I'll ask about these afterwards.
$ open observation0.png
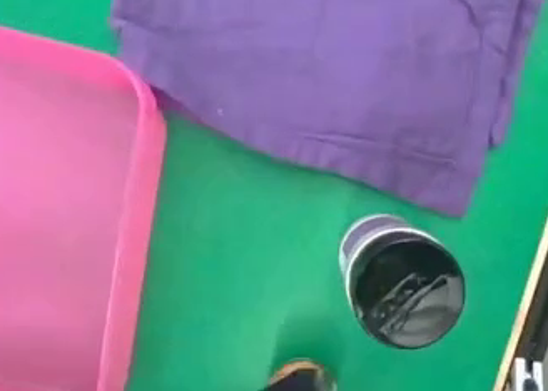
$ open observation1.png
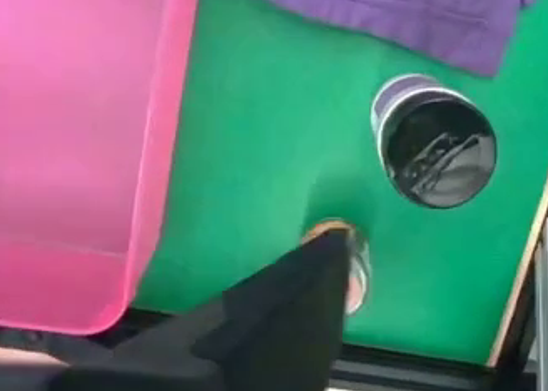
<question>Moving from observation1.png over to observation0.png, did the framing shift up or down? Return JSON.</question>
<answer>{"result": "up"}</answer>
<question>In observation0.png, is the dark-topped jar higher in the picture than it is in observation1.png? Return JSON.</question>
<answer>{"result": "no"}</answer>
